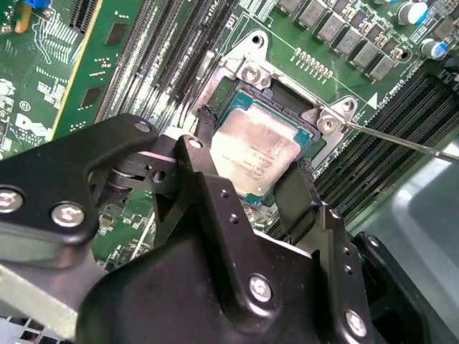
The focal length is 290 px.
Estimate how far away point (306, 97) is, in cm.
13.8
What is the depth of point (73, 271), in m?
0.06
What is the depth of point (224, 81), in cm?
13.6
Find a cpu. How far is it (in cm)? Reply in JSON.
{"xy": [257, 152], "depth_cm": 14.8}
